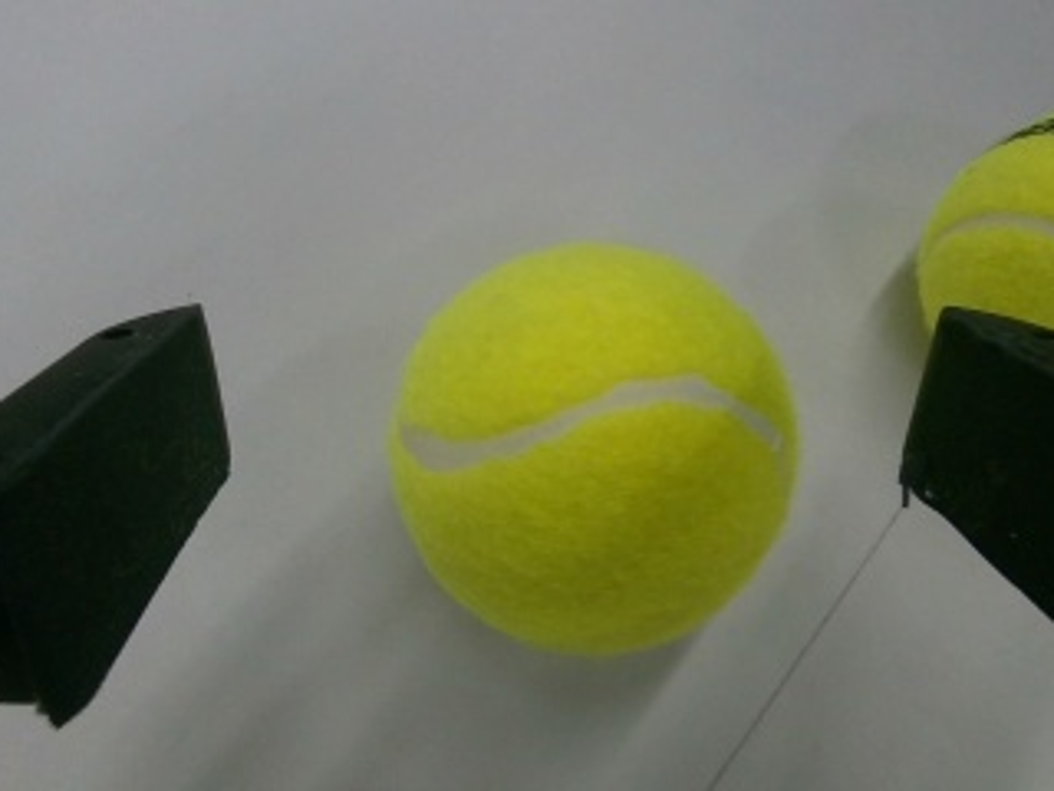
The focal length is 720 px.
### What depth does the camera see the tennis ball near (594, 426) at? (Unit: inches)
about 3.6 in

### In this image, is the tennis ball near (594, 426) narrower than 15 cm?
yes

